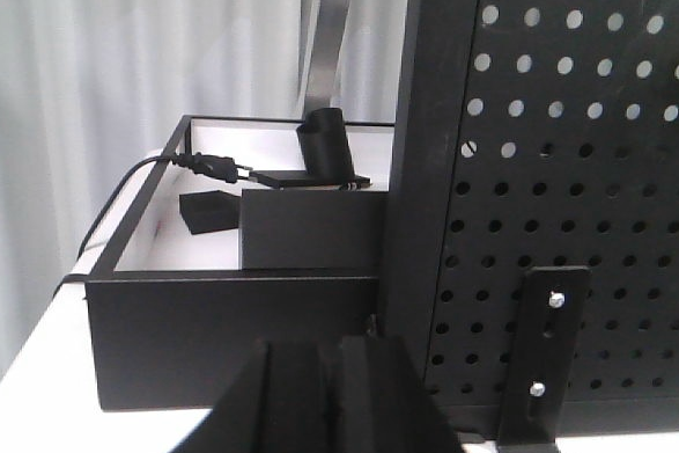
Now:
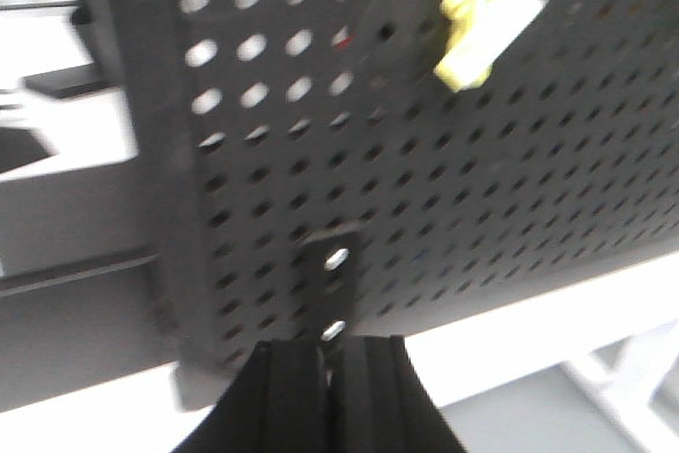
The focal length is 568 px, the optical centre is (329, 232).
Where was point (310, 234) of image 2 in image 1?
[534, 266]
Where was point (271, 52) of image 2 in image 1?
[538, 71]
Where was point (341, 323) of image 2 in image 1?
[548, 382]
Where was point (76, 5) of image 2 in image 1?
[302, 122]
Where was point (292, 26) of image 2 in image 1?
[561, 49]
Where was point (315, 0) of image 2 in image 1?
[588, 27]
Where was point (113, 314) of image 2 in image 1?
[324, 326]
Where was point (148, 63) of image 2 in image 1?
[436, 63]
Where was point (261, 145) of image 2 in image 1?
[510, 158]
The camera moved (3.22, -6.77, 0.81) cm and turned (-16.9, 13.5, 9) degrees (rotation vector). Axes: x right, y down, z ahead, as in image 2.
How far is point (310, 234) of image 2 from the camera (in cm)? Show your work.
In image 1: (534, 266)
Lens distortion: small
Corrected for the turn = (534, 266) rotated by (16.9, -13.5, -9) degrees = (386, 77)
Disparity in y = 77 - 234 = -157 px
Pixels from centre = 77 - 232 = -155 px
Depth = (focal length * move down - pixels from centre * move ahead) / disparity = (568 * (-6.77) - (-155) * 0.81) / (-157) = (-3845.36 - (-125.55)) / (-157) = -3719.81 / (-157) = 23.7 cm
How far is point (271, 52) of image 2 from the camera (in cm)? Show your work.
In image 1: (538, 71)
Lens distortion: small
Corrected for the turn = (538, 71) rotated by (16.9, -13.5, -9) degrees = (371, -142)
Disparity in y = -142 - 52 = -194 px
Pixels from centre = -142 - 232 = -374 px
Depth = (focal length * move down - pixels from centre * move ahead) / disparity = (568 * (-6.77) - (-374) * 0.81) / (-194) = (-3845.36 - (-302.94)) / (-194) = -3542.42 / (-194) = 18.3 cm
